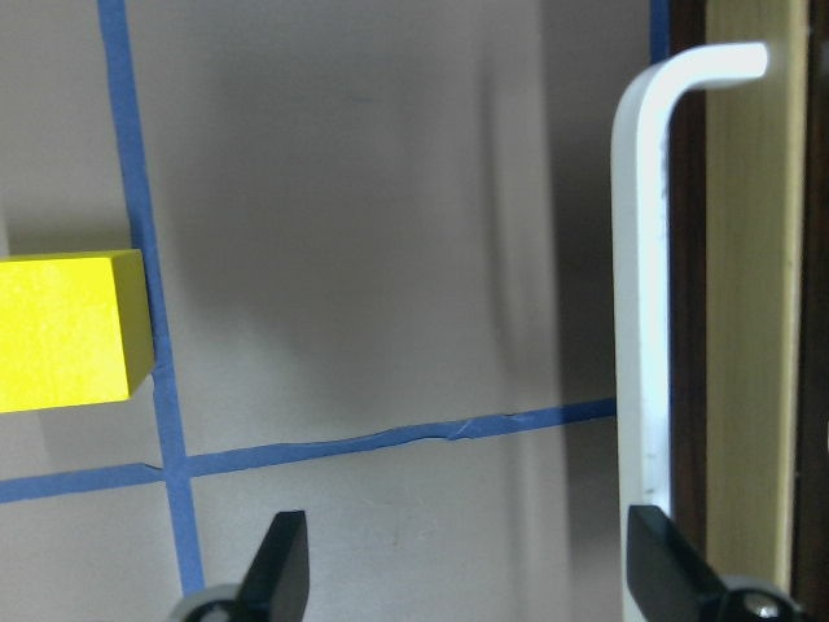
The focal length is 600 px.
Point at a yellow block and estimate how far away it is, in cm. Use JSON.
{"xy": [75, 337], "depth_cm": 20.8}
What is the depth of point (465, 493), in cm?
30.3
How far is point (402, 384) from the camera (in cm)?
28.6
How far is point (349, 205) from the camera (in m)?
0.267
